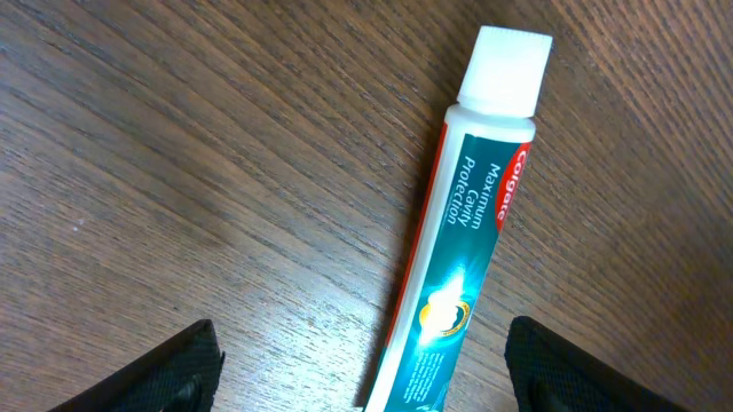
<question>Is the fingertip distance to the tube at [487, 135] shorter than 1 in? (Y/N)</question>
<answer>N.</answer>
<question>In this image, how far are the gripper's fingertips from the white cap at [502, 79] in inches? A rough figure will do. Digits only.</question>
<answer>3</answer>
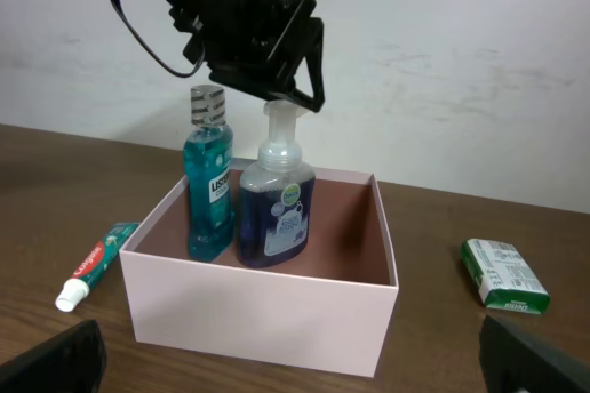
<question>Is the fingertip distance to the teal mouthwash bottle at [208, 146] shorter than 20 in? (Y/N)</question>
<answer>Y.</answer>
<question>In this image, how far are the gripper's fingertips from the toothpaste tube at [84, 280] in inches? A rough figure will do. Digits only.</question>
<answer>12</answer>
